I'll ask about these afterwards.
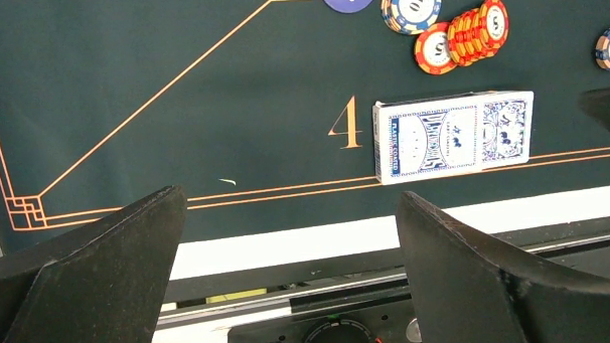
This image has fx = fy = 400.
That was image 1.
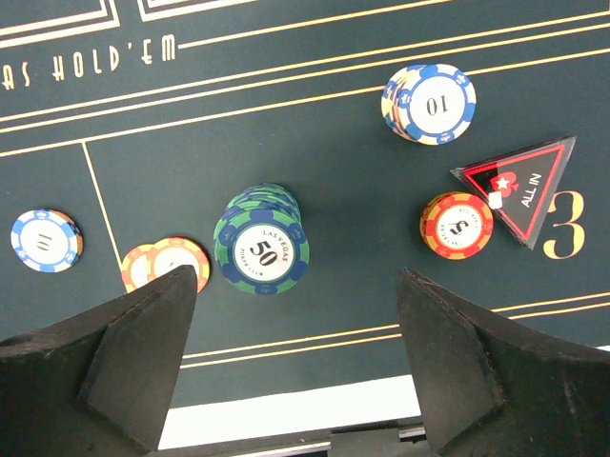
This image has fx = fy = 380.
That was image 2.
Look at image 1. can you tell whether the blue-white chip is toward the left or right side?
Right

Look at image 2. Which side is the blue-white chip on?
Left

